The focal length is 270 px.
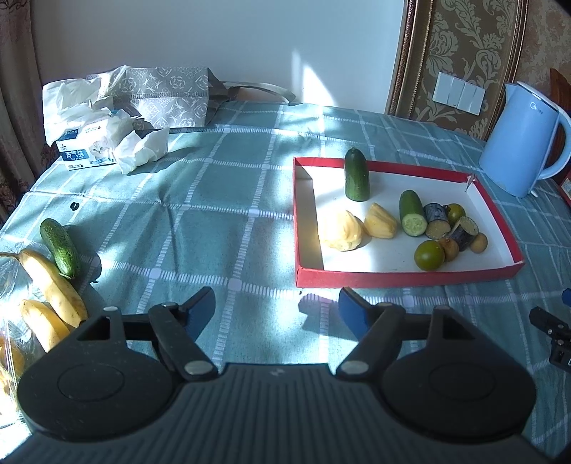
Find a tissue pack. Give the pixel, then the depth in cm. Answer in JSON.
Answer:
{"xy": [89, 152], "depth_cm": 36.7}

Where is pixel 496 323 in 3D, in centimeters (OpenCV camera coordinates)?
(25.9, 11.4, 21.9)

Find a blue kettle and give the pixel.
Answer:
(517, 139)

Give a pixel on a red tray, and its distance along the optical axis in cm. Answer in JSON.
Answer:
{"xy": [403, 276], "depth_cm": 23.4}

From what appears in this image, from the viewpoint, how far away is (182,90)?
434 millimetres

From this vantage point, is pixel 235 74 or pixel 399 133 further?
pixel 235 74

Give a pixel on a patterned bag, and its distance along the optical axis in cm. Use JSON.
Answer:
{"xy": [167, 96], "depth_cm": 44.1}

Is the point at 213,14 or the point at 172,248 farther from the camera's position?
the point at 213,14

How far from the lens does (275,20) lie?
1.800 ft

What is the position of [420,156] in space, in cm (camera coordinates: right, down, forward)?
(27.6, -13.5, 44.7)

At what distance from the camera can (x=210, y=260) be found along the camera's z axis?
0.270 metres

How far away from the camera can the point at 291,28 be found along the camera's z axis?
0.562m

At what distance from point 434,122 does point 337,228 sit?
604mm

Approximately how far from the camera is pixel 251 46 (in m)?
0.611

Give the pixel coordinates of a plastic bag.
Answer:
[9, 342]

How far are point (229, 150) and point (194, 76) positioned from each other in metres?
0.163

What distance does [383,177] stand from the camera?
36.8 cm

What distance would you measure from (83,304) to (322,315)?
9.33 inches

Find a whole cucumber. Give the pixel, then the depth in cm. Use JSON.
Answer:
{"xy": [59, 246], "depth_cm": 23.6}

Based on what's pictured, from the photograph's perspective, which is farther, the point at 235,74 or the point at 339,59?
the point at 235,74

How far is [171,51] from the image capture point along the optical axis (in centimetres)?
61.8

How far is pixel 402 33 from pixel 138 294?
72.6cm

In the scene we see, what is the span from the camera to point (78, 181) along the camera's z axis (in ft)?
1.195
